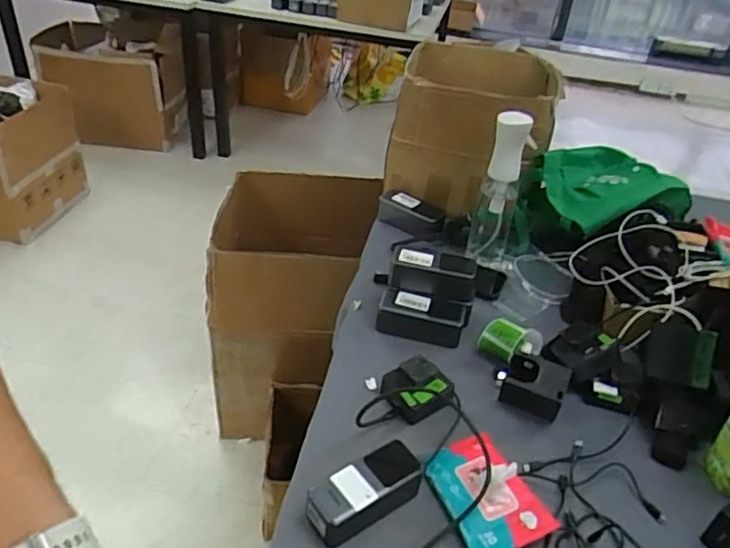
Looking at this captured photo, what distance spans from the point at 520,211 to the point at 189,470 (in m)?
1.06

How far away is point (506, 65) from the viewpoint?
127.3 cm

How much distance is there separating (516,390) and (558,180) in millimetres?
494

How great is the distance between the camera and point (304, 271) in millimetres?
1333

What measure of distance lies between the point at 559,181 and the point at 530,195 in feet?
0.21

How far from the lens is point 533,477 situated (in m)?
0.74

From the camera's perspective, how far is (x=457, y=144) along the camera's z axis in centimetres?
112.6

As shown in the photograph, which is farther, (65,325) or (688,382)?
(65,325)

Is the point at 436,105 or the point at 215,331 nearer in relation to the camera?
the point at 436,105

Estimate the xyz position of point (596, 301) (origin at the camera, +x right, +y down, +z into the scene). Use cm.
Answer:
(37.0, 4.4, 96.3)

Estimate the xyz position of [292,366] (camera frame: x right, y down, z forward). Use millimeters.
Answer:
(-173, 222, 1446)

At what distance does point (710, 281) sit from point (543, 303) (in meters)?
0.25

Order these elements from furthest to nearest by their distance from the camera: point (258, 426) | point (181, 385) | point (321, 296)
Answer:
point (181, 385) > point (258, 426) > point (321, 296)

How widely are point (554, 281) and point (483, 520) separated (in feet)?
1.73

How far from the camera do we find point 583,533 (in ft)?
2.22

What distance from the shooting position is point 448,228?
1178 millimetres

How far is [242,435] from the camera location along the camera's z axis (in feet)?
5.22

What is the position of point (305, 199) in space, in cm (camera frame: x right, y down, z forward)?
(-16.7, -20.8, 168.9)

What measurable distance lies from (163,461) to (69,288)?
0.80 m

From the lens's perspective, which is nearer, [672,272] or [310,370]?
[672,272]

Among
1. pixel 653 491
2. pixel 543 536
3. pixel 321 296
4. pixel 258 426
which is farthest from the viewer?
pixel 258 426

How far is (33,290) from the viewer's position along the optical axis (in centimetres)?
202.3

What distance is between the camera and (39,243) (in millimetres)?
2219
